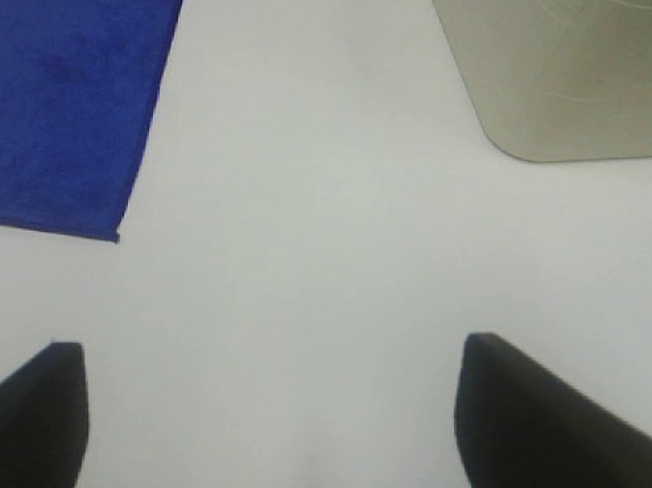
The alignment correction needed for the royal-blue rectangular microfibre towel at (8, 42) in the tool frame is 6.8 inches left and 0.8 inches up.
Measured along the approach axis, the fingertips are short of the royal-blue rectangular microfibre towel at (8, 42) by 14.7 inches.
